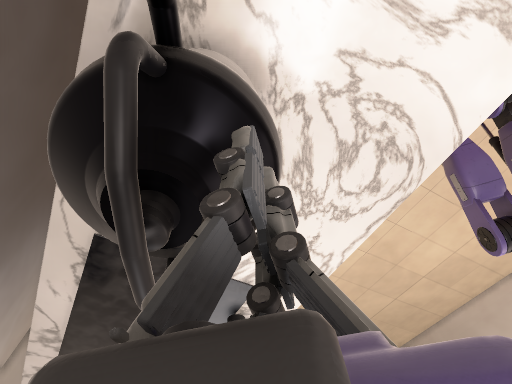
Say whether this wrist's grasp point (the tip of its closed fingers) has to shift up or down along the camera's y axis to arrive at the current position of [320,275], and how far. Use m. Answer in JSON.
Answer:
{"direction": "down", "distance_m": 0.027}

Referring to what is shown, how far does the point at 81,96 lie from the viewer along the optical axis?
196 mm

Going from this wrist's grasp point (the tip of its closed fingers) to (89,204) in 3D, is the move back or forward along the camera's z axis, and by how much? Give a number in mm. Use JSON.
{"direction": "forward", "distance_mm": 75}

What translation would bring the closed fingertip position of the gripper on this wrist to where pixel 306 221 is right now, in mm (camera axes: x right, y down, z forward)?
(105, 63, 421)

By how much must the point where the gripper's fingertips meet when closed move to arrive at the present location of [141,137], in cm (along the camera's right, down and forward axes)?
(-8.8, -4.1, 3.7)

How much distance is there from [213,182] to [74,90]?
12.3 centimetres

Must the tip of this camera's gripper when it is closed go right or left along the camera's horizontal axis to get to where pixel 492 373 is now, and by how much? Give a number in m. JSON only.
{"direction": "right", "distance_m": 0.024}

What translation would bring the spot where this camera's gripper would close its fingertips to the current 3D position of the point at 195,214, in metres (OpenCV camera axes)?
(-0.052, 0.016, 0.052)

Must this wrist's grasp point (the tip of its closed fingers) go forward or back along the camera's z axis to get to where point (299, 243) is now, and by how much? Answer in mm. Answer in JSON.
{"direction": "back", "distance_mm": 55}

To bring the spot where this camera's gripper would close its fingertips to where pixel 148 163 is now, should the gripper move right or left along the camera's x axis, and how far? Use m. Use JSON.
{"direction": "left", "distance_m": 0.080}

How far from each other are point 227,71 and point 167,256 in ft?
0.639

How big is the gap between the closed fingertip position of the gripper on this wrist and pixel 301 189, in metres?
0.387

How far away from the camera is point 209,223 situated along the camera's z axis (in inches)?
3.19

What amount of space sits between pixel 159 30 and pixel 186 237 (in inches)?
6.44

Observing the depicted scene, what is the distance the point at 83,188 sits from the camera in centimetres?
22.0

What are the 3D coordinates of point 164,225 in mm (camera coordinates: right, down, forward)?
(-63, 23, 181)

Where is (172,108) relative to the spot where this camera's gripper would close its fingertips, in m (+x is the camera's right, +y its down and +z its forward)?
(-0.066, -0.063, 0.039)

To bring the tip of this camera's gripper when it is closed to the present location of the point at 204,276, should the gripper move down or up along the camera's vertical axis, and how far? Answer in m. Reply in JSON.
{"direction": "down", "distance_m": 0.022}

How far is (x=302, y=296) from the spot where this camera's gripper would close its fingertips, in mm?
72

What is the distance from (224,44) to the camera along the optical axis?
39.1cm
